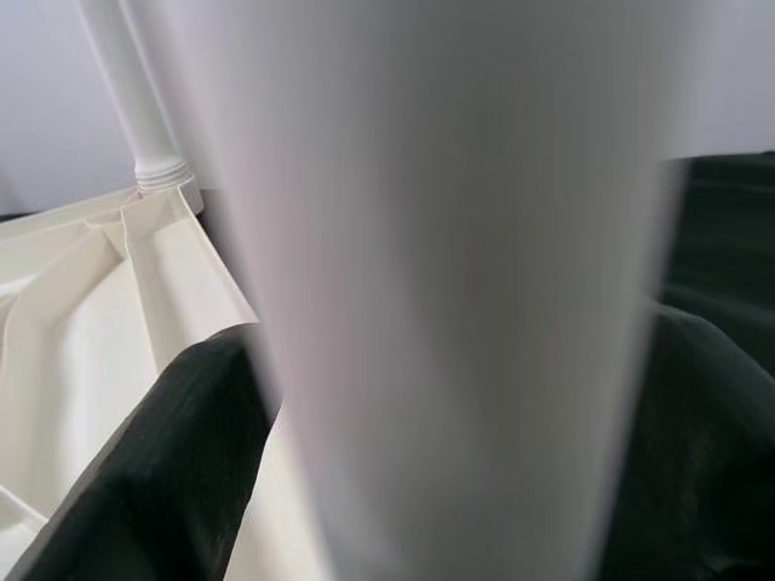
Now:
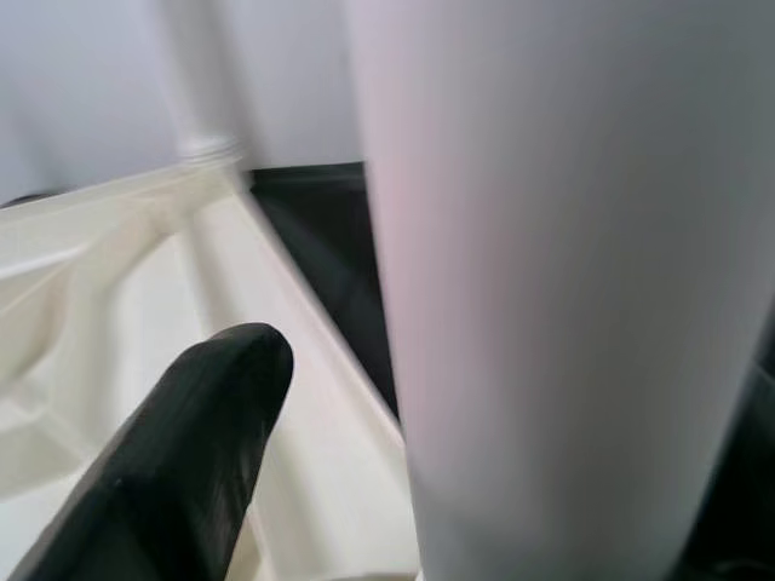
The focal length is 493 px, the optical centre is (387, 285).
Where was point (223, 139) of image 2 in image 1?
[173, 161]
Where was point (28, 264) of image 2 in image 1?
out of view
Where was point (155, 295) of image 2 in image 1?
[108, 326]
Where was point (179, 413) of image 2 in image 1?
on the gripper
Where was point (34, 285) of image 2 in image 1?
out of view
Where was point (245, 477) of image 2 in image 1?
on the gripper
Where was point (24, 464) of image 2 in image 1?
out of view
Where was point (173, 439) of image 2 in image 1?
on the gripper
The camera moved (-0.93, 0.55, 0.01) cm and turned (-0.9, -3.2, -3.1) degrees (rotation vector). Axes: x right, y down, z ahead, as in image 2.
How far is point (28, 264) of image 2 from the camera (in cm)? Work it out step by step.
Same point in image 1: out of view, so can't triangulate
Estimated depth ≈ 38.6 cm
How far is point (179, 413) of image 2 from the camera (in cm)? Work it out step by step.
Same point in image 1: it moves with the camera, so can't triangulate
Estimated depth ≈ 6.5 cm
